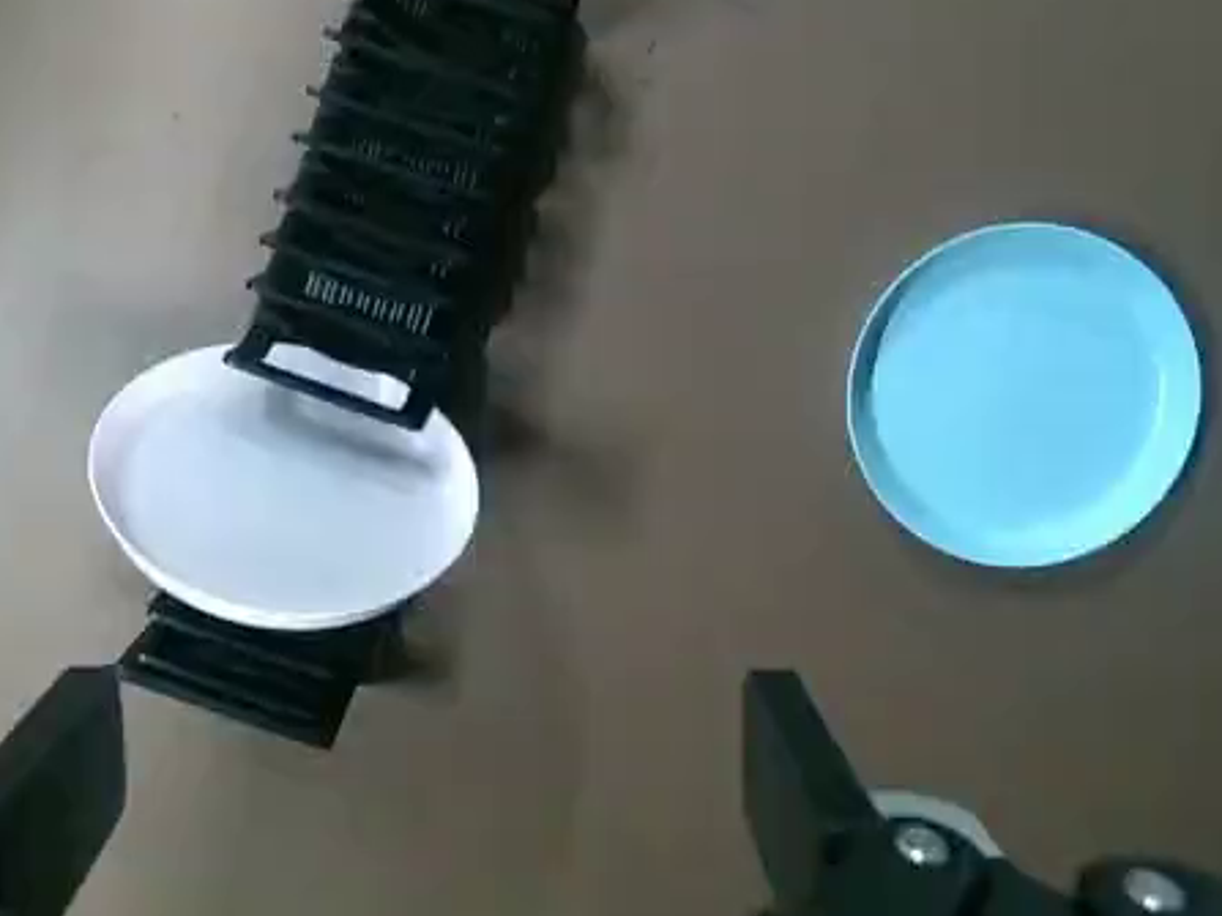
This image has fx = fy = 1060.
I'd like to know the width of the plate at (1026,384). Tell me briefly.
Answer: My estimate is 7.2 inches.
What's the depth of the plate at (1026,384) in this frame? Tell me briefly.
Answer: Roughly 22.5 inches from the viewpoint.
